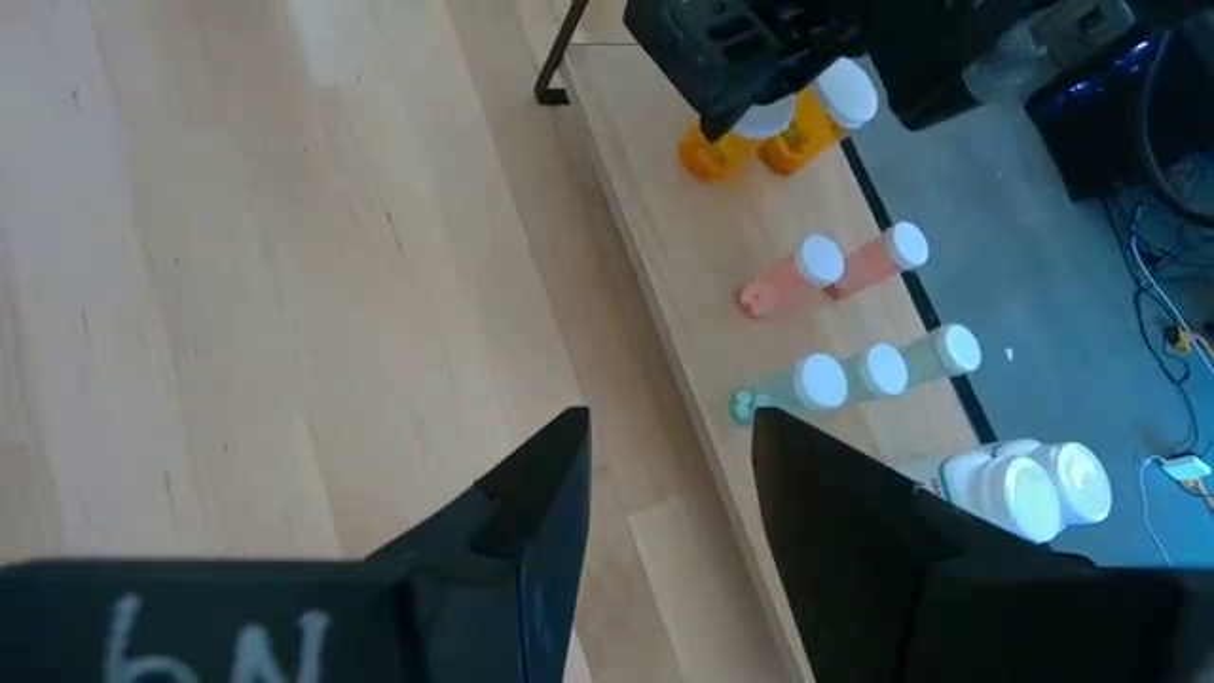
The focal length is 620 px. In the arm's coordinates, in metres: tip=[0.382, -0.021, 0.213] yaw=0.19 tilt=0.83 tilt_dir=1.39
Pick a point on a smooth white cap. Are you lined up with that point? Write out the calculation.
Smooth white cap: pixel (820, 378)
Spot straight below the gripper: (453, 544)
Gap right in the image ≈ 0.143 m
Gap up in the image ≈ 0.070 m
Image right, in the arm's axes = (cos(yaw), sin(yaw)) = (cos(0.19), sin(0.19)) = (0.982, 0.189)
Image up, in the arm's axes = (-sin(yaw), cos(yaw)) = (-0.189, 0.982)
Move = gap right · image right + gap up · image up = 0.143 · (0.982, 0.189) + 0.070 · (-0.189, 0.982) = (0.127, 0.096) m
Goal = tip + move = (0.382, -0.021) + (0.127, 0.096) = (0.509, 0.075) m
Length of the move = √(0.127² + 0.096²) = 0.159 m
Lined up (within 0.02 m)? 0.159 ≥ 0.02, so no
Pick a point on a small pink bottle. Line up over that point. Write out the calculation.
Small pink bottle: pixel (807, 272)
Spot straight below the gripper: (453, 544)
Gap right in the image ≈ 0.144 m
Gap up in the image ≈ 0.126 m
Image right, in the arm's axes = (cos(yaw), sin(yaw)) = (cos(0.19), sin(0.19)) = (0.982, 0.189)
Image up, in the arm's axes = (-sin(yaw), cos(yaw)) = (-0.189, 0.982)
Move = gap right · image right + gap up · image up = 0.144 · (0.982, 0.189) + 0.126 · (-0.189, 0.982) = (0.118, 0.151) m
Goal = tip + move = (0.382, -0.021) + (0.118, 0.151) = (0.500, 0.130) m
Length of the move = √(0.118² + 0.151²) = 0.192 m
Lined up before moving (within 0.02 m)? 0.192 ≥ 0.02, so no
